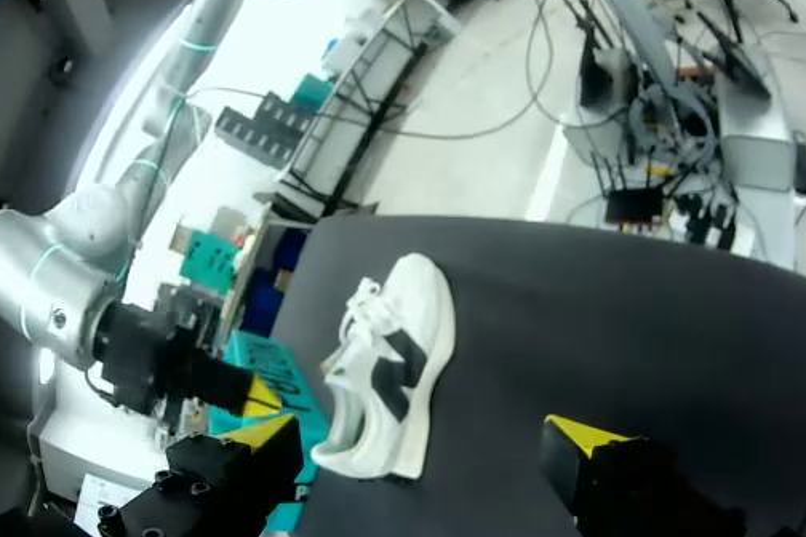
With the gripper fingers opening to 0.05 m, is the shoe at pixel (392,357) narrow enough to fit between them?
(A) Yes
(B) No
(B) No
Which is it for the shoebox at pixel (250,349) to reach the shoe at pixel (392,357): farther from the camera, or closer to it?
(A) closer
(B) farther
(A) closer
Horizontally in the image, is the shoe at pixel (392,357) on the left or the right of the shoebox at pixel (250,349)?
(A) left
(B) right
(B) right
